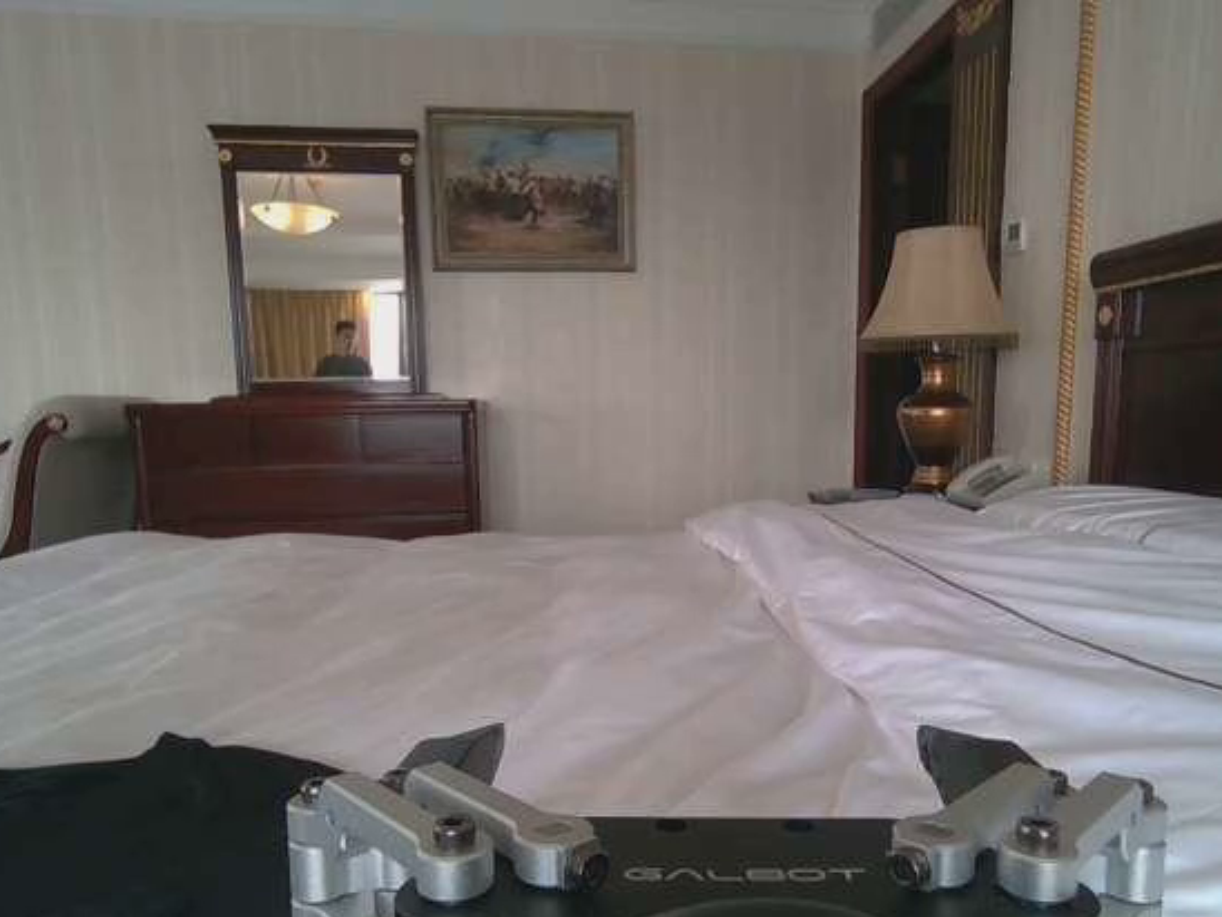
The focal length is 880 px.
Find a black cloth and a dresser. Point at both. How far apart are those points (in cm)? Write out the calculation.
Black cloth: pixel (134, 875), depth ≈ 46.8 cm
Dresser: pixel (382, 467), depth ≈ 307.6 cm
Gap across the image ≈ 85.6 cm
Depth gap = 307.6 − 46.8 = 260.8 cm
Total distance = √(gap across the image² + depth gap²) = √(85.6² + 260.8²) = 274.5 cm
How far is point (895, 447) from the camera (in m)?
3.682
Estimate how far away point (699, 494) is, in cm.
373.5
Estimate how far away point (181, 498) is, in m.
2.993
